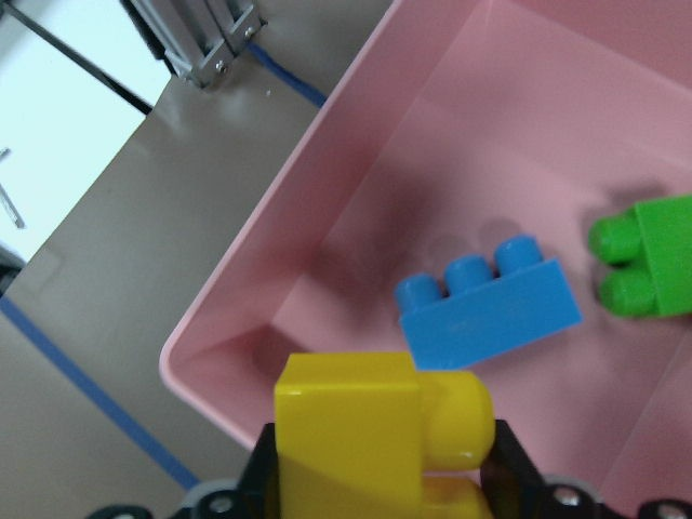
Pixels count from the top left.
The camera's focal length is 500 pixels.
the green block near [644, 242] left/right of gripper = right
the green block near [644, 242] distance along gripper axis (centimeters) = 13.2
